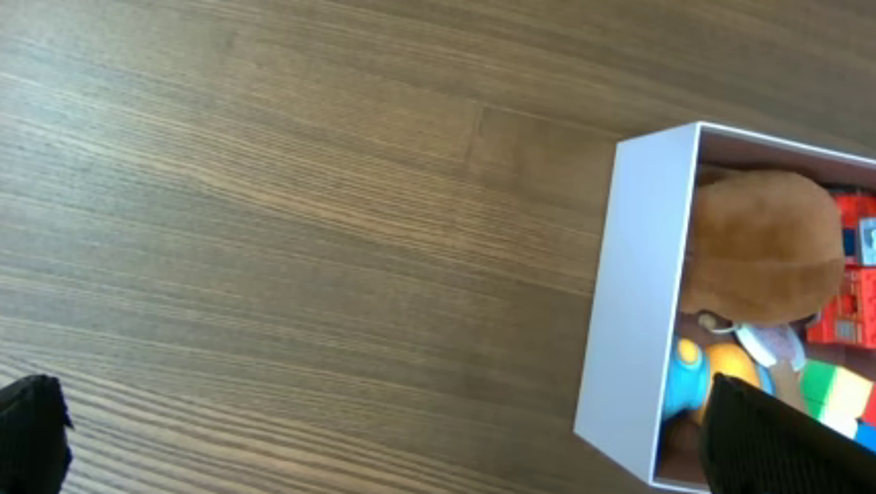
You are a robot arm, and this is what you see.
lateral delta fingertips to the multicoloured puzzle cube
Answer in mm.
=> right by 275
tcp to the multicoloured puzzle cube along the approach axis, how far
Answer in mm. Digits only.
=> 220
